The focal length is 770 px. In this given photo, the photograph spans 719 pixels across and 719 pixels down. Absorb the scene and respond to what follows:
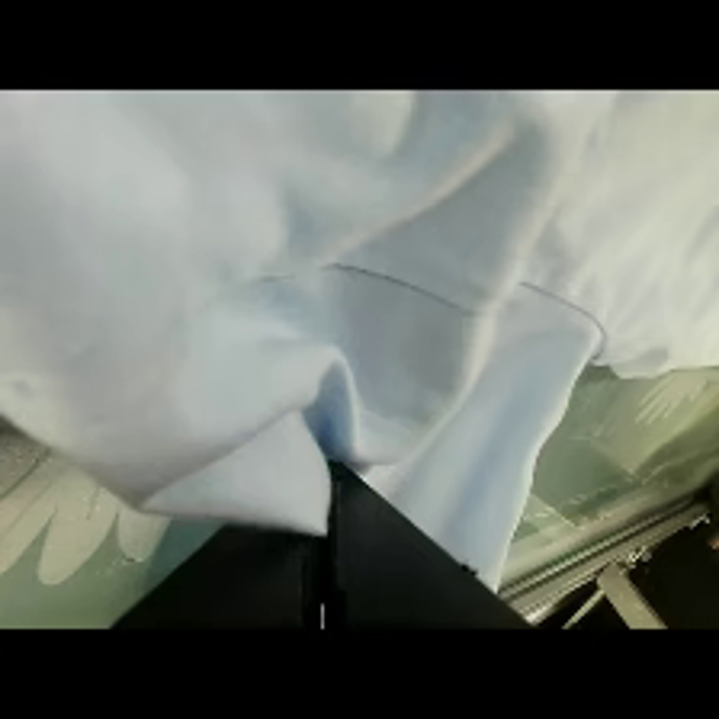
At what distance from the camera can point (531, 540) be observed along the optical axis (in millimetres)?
403

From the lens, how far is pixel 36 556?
0.162m

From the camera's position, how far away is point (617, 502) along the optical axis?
0.465 meters

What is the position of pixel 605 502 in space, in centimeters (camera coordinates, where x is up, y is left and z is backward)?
(-7.5, -15.6, -44.5)

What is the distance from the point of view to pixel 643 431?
1.285 ft

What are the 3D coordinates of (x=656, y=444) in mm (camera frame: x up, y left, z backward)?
(-40, -178, -428)

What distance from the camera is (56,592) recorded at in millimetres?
175

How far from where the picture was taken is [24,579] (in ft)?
0.541

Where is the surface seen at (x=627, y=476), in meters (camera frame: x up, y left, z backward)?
(-0.059, -0.166, -0.437)

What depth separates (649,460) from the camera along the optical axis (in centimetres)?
44.4

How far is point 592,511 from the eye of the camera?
44.4 centimetres

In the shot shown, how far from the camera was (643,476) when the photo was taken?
459mm
